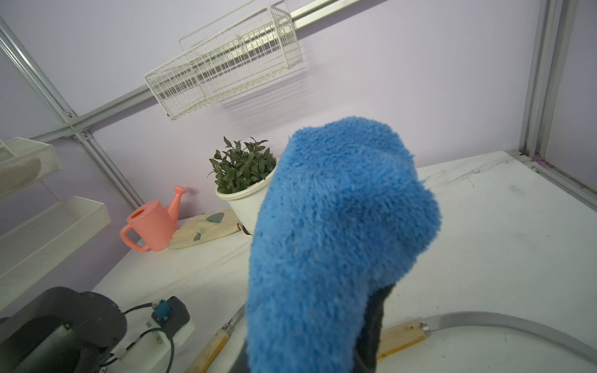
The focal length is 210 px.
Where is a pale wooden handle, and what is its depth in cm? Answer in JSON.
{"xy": [399, 337], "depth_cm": 25.5}
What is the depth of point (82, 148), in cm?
68.0
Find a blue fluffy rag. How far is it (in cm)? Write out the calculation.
Pixel: (349, 219)
Opposite edges: (256, 225), (399, 279)
Size in pixels = sqrt((399 - 256)**2 + (279 - 225)**2) = 153 px
Physical size ~ 4.6 cm
Depth = focal length * physical size / size in pixels = 210 * 4.6 / 153 = 6.3 cm
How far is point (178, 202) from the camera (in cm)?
68.5
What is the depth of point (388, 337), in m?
0.256
